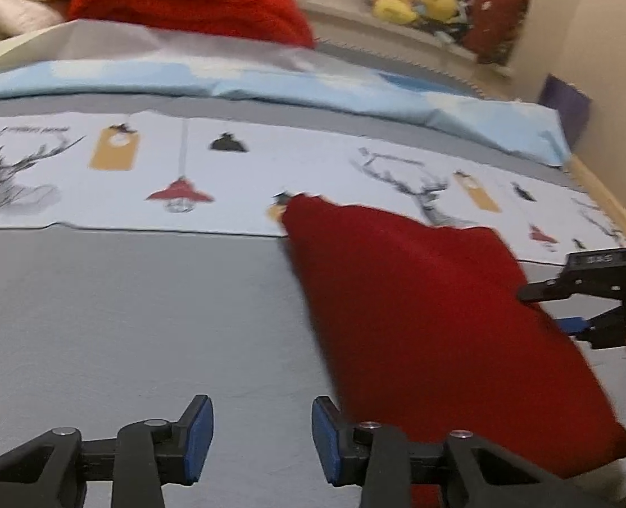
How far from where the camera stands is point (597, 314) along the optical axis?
545 mm

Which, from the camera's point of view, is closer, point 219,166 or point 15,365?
point 15,365

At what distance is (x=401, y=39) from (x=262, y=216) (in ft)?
4.035

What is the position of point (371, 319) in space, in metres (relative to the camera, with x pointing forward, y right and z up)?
(0.324, 0.046, -0.051)

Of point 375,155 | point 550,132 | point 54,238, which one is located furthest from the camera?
point 550,132

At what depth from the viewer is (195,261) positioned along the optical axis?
1.317 ft

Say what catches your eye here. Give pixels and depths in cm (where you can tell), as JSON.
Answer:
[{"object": "grey bedspread", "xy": [52, 323], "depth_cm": 29.9}, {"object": "printed deer-and-lamp band", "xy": [12, 175]}]

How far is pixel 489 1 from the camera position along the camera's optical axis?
1364mm

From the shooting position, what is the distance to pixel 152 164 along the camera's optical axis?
0.513 metres

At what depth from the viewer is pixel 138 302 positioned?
342 mm

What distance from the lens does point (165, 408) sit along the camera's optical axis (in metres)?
0.276

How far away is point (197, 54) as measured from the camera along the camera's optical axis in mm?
825

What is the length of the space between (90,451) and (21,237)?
0.380 m

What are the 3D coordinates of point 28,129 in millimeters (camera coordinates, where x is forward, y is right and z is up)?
(517, -426, 208)

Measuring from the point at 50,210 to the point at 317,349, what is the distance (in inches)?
12.87

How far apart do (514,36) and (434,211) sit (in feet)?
4.216

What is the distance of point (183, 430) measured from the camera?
95 mm

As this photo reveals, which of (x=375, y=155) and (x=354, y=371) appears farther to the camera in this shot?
(x=375, y=155)
